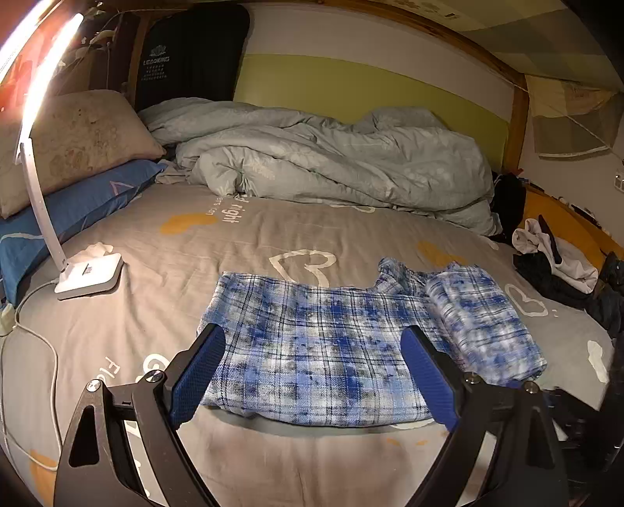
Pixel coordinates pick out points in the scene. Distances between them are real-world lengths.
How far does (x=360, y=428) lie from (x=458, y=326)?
15.7cm

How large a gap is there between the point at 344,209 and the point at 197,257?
41.6 centimetres

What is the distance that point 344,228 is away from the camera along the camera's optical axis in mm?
557

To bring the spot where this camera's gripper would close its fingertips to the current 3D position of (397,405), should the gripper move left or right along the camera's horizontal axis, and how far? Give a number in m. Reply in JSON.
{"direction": "right", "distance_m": 0.077}

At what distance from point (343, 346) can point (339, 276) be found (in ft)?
0.582

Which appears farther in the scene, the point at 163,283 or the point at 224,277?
the point at 163,283

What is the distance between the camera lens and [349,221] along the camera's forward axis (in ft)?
1.935

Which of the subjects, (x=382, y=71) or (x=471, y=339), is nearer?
(x=471, y=339)

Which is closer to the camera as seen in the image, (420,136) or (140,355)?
(140,355)

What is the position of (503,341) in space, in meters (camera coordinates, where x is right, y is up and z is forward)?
(0.212, -0.089, 0.187)

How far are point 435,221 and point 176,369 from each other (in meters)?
0.778

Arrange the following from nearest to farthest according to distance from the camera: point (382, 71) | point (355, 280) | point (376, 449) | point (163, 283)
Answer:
point (376, 449) < point (163, 283) < point (355, 280) < point (382, 71)

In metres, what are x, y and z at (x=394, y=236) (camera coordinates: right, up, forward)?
(0.202, 0.057, 0.550)

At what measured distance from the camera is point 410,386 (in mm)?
187

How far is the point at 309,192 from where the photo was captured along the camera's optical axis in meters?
0.630

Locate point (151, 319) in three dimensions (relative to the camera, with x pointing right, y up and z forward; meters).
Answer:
(-0.195, -0.072, 0.240)

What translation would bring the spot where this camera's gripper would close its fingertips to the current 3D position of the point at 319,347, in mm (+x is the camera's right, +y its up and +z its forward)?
(9, -50, 90)

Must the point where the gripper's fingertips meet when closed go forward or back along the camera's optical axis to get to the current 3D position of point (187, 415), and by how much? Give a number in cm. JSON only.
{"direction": "back", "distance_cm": 6.7}

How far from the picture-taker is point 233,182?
0.607 metres

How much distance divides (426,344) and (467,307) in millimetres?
207

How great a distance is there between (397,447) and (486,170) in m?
0.853

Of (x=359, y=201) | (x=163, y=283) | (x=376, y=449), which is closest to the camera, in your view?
(x=376, y=449)

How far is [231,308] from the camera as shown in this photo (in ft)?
0.738

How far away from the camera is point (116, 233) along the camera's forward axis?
39.4cm

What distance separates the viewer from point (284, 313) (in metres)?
0.257

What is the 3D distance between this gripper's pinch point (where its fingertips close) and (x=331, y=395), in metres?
0.090

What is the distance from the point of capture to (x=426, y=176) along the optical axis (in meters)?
0.642
